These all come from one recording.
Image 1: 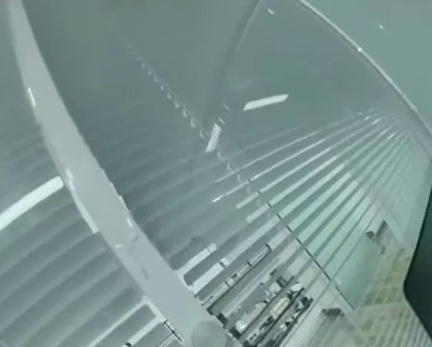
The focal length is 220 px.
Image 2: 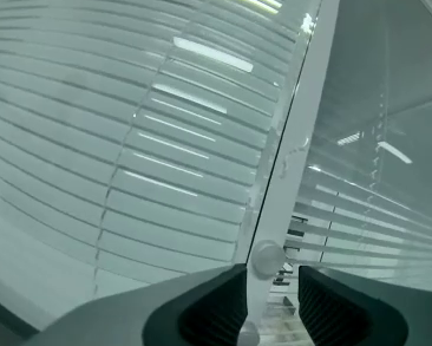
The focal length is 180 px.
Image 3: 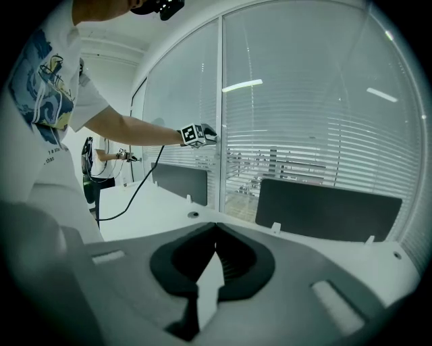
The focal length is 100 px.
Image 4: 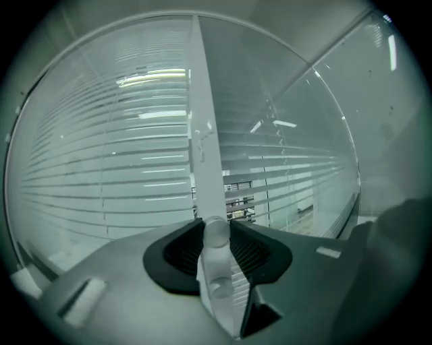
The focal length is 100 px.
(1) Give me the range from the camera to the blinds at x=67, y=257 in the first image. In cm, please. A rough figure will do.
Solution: 19cm
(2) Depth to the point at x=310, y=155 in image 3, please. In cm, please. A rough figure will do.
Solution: 33cm
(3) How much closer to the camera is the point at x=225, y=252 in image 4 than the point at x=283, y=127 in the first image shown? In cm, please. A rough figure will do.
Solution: 31cm
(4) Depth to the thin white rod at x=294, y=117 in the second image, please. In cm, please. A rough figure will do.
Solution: 17cm
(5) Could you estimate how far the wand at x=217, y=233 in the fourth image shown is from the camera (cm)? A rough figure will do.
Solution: 10cm
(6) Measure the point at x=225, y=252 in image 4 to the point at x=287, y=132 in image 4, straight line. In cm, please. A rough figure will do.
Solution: 26cm
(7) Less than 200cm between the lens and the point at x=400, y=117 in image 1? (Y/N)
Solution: Y
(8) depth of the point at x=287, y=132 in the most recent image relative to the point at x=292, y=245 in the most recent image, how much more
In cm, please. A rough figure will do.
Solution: 16cm
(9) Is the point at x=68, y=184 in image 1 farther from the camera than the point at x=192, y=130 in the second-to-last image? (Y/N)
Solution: N
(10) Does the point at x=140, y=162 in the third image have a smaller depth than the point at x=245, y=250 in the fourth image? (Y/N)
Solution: N
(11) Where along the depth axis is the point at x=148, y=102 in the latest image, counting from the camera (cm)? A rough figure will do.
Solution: 13cm
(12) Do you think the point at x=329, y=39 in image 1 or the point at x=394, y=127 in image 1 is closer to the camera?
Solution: the point at x=394, y=127 in image 1
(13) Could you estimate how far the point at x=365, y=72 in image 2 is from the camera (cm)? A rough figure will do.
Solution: 22cm
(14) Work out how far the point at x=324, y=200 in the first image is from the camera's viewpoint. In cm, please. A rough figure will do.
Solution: 33cm
